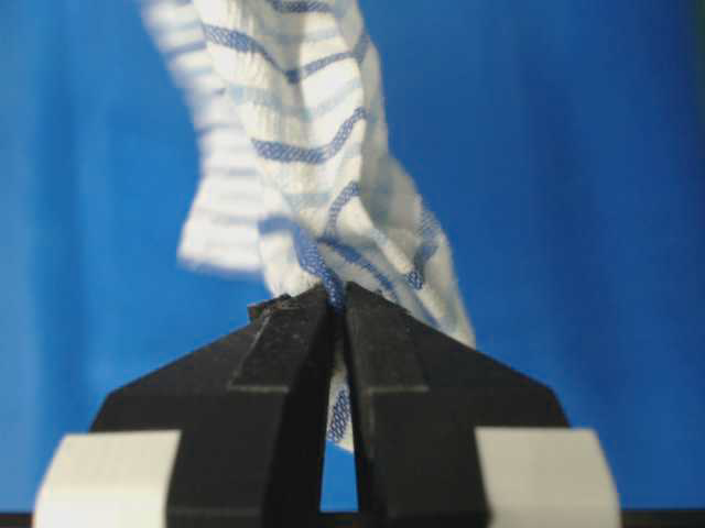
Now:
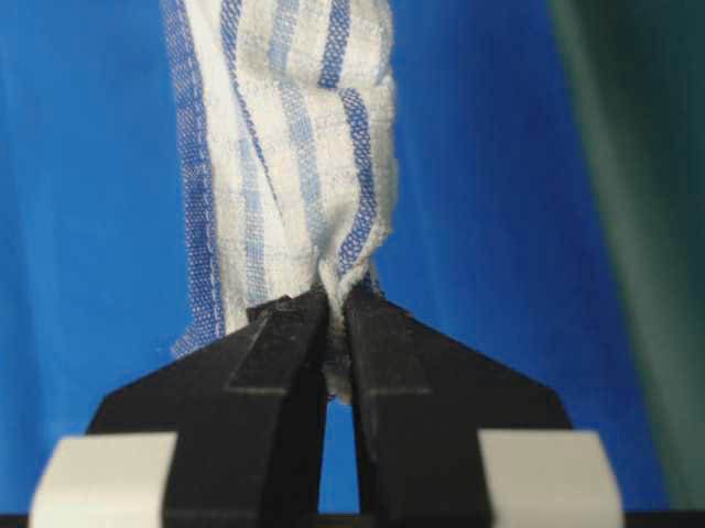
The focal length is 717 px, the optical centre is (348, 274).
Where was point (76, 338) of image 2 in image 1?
[148, 286]
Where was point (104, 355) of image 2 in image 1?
[176, 307]
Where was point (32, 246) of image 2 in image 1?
[107, 183]
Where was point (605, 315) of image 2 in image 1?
out of view
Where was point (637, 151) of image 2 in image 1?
out of view
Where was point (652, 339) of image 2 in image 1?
out of view
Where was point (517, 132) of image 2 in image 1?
[649, 93]
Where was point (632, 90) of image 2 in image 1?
out of view
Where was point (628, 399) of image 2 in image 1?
out of view
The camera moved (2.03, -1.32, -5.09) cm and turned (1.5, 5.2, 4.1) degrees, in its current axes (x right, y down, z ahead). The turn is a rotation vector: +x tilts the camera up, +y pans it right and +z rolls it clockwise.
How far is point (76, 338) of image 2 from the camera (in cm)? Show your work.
Match in image 1: (148, 286)
Lens distortion: small
Corrected for the turn = (148, 286) rotated by (-1.5, -5.2, -4.1) degrees = (78, 323)
Disparity in y = 323 - 338 = -15 px
Pixels from centre = 323 - 274 = 49 px
Depth = (focal length * move down - pixels from centre * move ahead) / disparity = (717 * (-1.32) - 49 * (-5.09)) / (-15) = (-946.44 - (-249.41)) / (-15) = -697.03 / (-15) = 46.5 cm
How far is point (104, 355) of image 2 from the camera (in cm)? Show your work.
Match in image 1: (176, 307)
Lens distortion: small
Corrected for the turn = (176, 307) rotated by (-1.5, -5.2, -4.1) degrees = (109, 342)
Disparity in y = 342 - 355 = -13 px
Pixels from centre = 342 - 274 = 68 px
Depth = (focal length * move down - pixels from centre * move ahead) / disparity = (717 * (-1.32) - 68 * (-5.09)) / (-13) = (-946.44 - (-346.12)) / (-13) = -600.32 / (-13) = 46.2 cm
